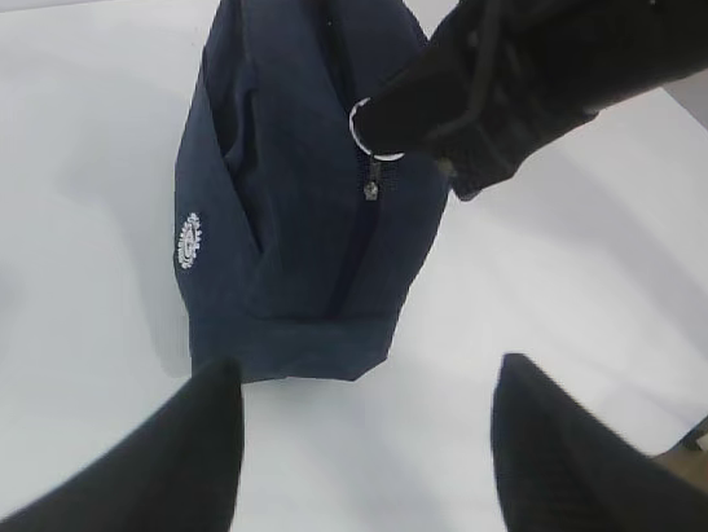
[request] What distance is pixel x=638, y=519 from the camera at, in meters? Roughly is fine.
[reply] About 0.07 meters
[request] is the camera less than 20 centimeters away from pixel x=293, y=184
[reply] No
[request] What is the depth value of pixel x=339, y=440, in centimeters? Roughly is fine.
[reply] About 41 centimeters
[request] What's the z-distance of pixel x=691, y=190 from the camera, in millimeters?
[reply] About 669 millimeters
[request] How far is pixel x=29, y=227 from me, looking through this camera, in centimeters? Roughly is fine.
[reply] About 42 centimeters
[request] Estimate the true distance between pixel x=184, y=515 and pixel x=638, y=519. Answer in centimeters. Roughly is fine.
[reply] About 6 centimeters
